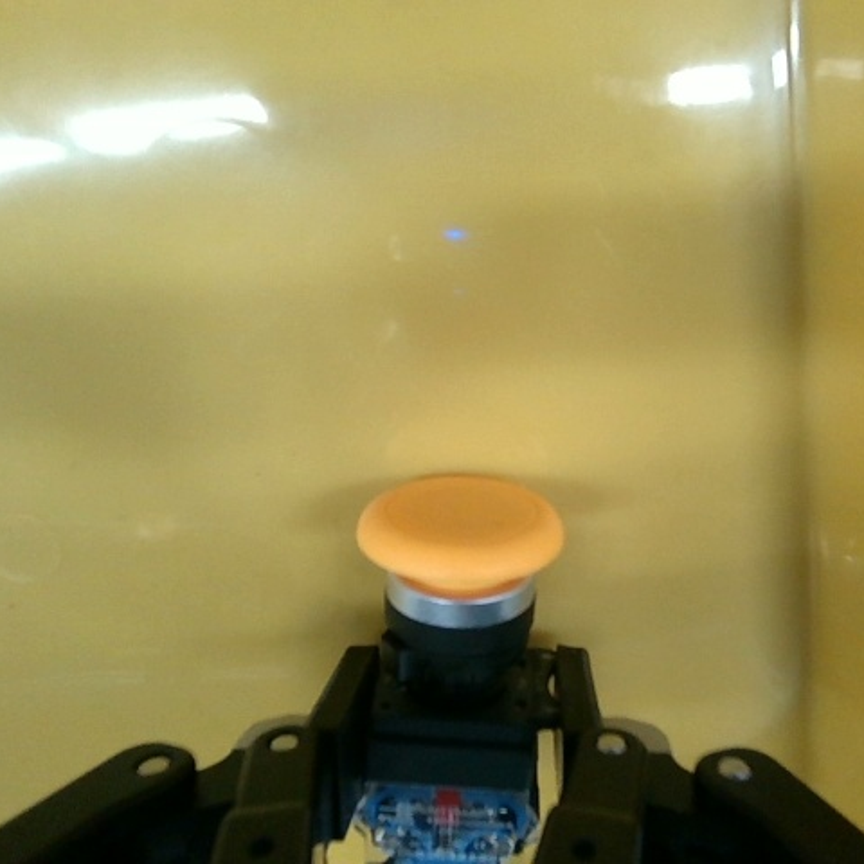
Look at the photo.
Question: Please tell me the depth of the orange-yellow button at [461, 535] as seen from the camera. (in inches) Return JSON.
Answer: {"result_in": 5.1}

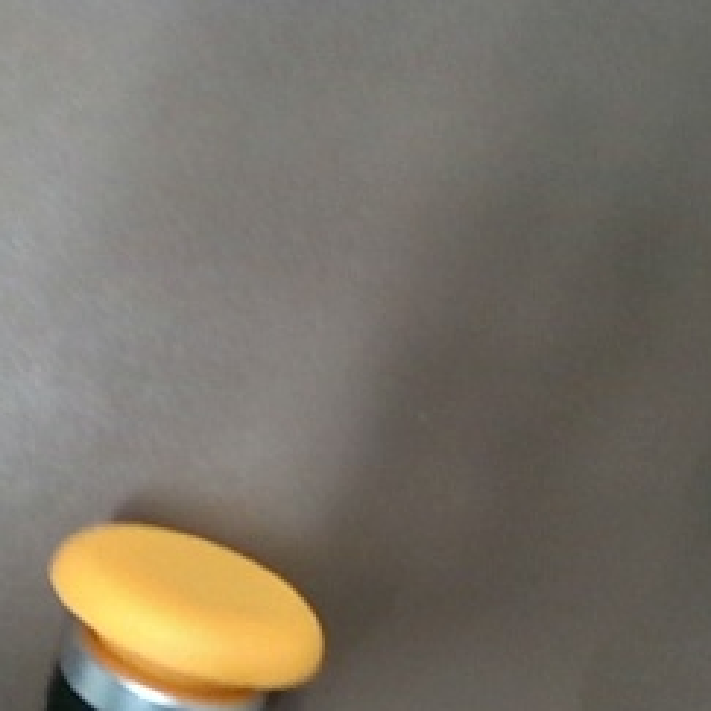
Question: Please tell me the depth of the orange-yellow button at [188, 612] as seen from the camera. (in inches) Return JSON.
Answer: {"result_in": 5.7}

